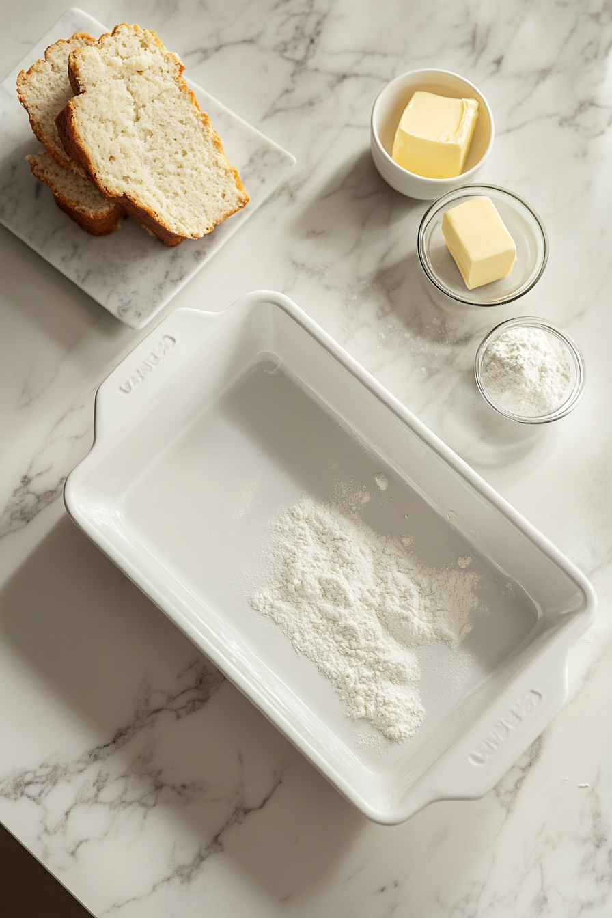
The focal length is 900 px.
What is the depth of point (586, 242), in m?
0.60
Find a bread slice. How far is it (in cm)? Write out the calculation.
Pixel: (147, 136)
Opposite edges: (91, 45), (206, 232)
Size in the image = √((206 − 91)² + (232 − 45)²) = 220 px
Real size ≈ 13.6 cm
Distance = focal length × real size ÷ size in the image = 900 × 13.6 ÷ 220 = 55.6 cm
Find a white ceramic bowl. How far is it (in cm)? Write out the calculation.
Pixel: (391, 121)
Opposite edges: (416, 197), (436, 70)
Size in the image = √((436 − 416)² + (197 − 70)²) = 129 px
Real size ≈ 8.2 cm
Distance = focal length × real size ÷ size in the image = 900 × 8.2 ÷ 129 = 57.2 cm
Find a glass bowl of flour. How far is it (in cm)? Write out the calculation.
Pixel: (529, 371)
Opposite edges: (481, 341), (578, 401)
Size in the image = √((578 − 481)² + (401 − 341)²) = 114 px
Real size ≈ 7.2 cm
Distance = focal length × real size ÷ size in the image = 900 × 7.2 ÷ 114 = 56.8 cm
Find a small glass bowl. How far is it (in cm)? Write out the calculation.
Pixel: (515, 226)
Opposite edges: (416, 247), (548, 248)
Size in the image = √((548 − 416)² + (248 − 247)²) = 132 px
Real size ≈ 8.5 cm
Distance = focal length × real size ÷ size in the image = 900 × 8.5 ÷ 132 = 58.0 cm
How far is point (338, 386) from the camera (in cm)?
56.3
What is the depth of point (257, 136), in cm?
58.7
